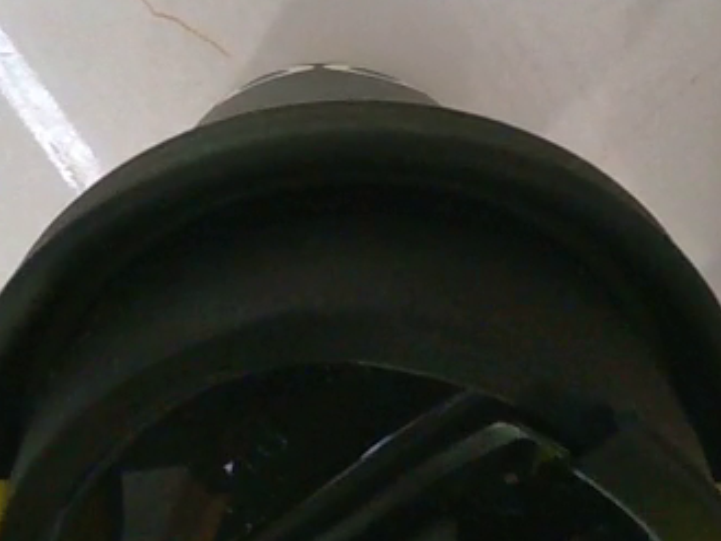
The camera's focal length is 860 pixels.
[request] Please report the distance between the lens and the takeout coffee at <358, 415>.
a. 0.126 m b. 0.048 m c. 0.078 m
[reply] c
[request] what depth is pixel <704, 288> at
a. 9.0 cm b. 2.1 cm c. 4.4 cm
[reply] a
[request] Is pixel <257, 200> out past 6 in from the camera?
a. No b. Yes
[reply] a
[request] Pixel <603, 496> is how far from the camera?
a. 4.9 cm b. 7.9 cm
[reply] b
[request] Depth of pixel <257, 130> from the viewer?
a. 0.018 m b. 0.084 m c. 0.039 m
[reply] b
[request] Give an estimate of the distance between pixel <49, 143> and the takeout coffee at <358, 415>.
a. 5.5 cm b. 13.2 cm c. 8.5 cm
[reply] b
